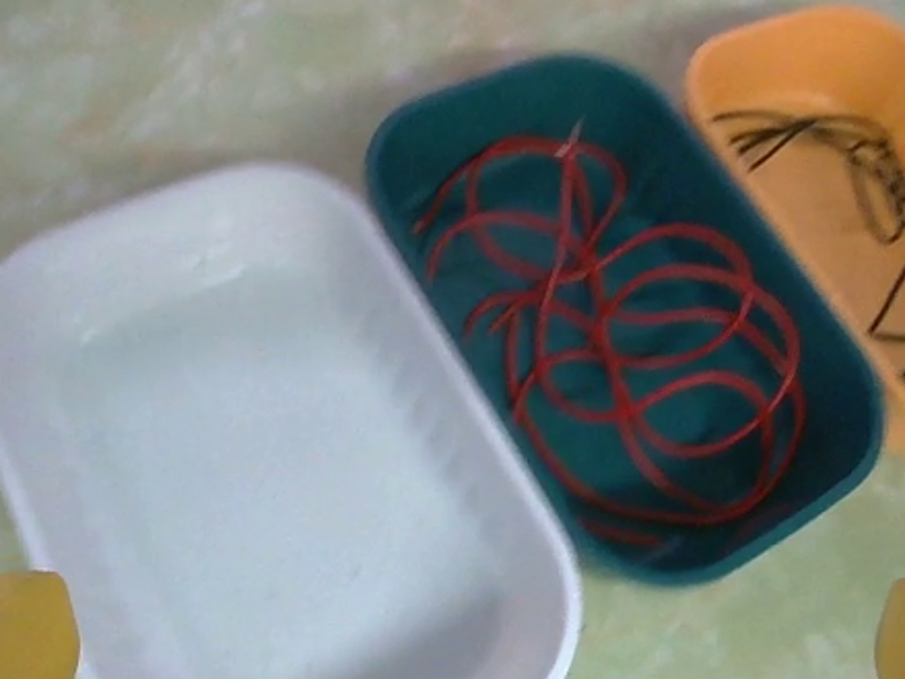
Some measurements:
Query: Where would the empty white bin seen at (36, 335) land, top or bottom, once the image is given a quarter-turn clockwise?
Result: top
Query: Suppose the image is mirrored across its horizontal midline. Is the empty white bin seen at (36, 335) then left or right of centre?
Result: left
